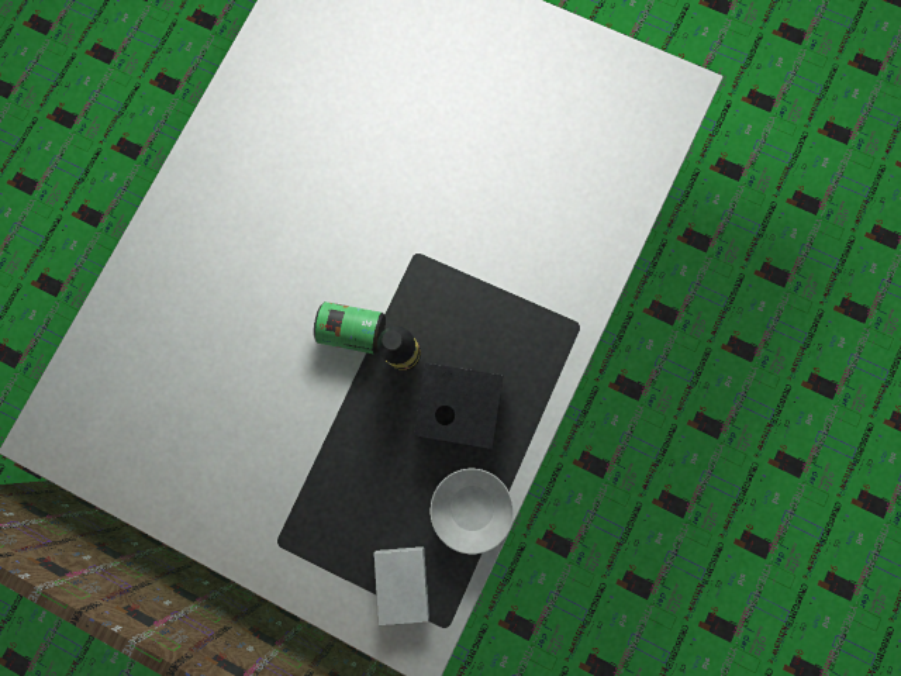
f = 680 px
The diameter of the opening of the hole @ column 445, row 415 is 3.3cm.
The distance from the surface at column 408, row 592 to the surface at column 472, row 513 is 16.4cm.
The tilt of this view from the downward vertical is 9°.
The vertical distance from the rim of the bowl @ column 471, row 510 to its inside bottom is 4.2cm.
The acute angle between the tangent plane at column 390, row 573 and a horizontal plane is 0°.
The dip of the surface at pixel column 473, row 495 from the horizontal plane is 0°.
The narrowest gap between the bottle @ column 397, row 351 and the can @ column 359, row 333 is 1.1cm.
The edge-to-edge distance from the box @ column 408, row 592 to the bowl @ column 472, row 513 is 3.8cm.
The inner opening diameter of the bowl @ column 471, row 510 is 13.3cm.
